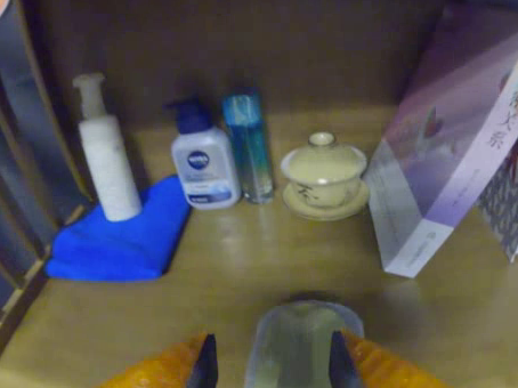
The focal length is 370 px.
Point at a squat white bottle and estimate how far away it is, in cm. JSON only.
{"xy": [204, 163], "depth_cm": 36.5}
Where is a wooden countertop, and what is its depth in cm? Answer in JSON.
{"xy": [512, 324], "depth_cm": 21.6}
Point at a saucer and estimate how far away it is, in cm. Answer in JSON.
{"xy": [326, 213], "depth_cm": 35.1}
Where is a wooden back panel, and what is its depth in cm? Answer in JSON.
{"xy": [272, 5], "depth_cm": 30.0}
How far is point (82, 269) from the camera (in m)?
0.31
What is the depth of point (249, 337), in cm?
24.9
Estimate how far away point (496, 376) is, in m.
0.18
